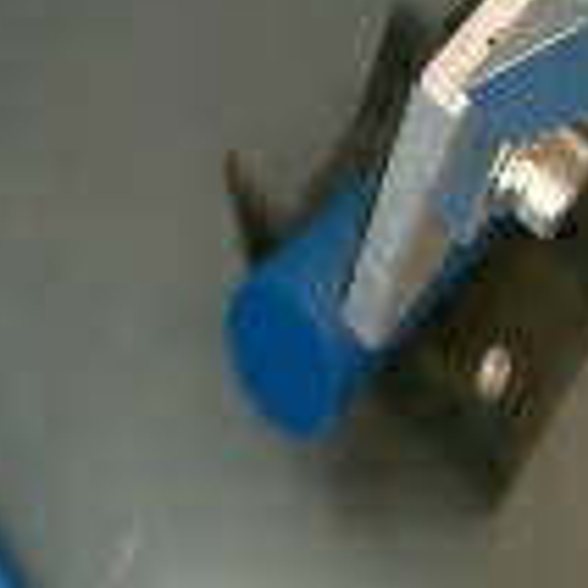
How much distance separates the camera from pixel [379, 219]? Measured from the camera, pixel [379, 219] is 12.4 centimetres away.
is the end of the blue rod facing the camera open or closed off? It's closed off, with a flat solid face.
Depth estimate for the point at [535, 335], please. The z-distance from the camera to the point at [535, 335] is 36.1 centimetres.
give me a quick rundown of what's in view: A metal gripper jaw comes in from the upper right, with a shiny bolt next to it, and rests against a solid-coloured rod. A dark plate with a hole or fastener sits beneath on a plain grey surface. The image is quite blurry.
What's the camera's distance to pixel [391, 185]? From where the picture was taken, pixel [391, 185] is about 12.0 centimetres away.
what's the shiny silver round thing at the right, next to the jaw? Looks like a metal bolt or screw
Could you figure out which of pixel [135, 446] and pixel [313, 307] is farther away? Out of pixel [135, 446] and pixel [313, 307], the one further from the camera is pixel [135, 446].
